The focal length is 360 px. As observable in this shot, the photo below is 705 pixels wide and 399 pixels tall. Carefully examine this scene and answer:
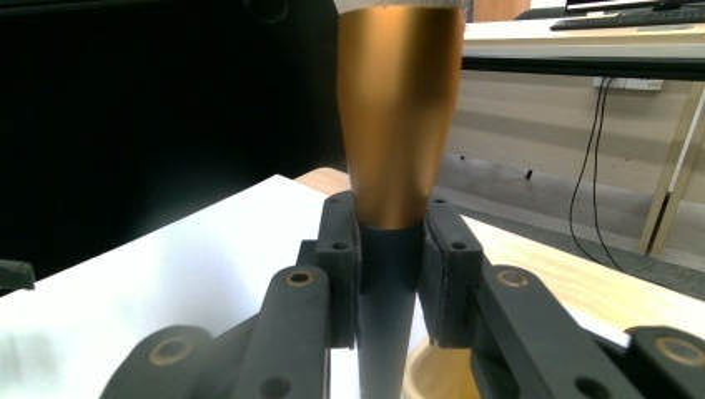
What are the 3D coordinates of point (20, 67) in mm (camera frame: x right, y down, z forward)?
(-831, -331, 904)

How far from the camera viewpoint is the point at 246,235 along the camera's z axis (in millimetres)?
487

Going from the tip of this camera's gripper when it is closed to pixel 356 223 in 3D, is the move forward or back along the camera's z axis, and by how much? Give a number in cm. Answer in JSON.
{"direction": "back", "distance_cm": 2.8}

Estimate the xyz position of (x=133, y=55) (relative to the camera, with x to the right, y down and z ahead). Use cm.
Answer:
(-64.8, -42.6, 106.7)

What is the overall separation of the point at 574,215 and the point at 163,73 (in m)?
1.578

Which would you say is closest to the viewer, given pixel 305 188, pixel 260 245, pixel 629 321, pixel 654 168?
pixel 629 321

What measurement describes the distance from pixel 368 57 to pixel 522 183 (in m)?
1.930

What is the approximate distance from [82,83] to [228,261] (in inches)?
35.82

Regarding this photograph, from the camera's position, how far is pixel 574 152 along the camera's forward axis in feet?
4.146

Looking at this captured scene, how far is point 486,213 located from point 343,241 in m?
1.679

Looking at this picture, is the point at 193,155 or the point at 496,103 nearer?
the point at 193,155

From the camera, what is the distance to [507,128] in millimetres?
1405

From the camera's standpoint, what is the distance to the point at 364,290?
9.1 cm

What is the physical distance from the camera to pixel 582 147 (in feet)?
4.066

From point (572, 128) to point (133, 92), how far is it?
56.39 inches

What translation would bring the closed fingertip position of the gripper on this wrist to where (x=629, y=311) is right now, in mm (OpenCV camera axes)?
(248, 98, 219)

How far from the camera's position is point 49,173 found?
99.9 centimetres

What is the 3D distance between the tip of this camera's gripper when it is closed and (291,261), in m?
0.329

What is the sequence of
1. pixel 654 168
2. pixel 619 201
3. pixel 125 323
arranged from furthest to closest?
pixel 619 201 > pixel 654 168 > pixel 125 323

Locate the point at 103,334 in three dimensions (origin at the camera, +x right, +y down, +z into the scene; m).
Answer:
(-0.250, 0.138, 0.362)

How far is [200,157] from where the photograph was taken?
128.3cm

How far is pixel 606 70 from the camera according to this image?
2.644 feet

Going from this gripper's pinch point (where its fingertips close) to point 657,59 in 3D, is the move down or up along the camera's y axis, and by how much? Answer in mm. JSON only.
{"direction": "up", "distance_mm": 294}

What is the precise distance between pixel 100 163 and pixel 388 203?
49.50 inches

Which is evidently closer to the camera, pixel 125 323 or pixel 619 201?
pixel 125 323

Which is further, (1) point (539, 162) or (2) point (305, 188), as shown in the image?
(1) point (539, 162)

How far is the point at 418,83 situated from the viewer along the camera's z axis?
6.5 centimetres
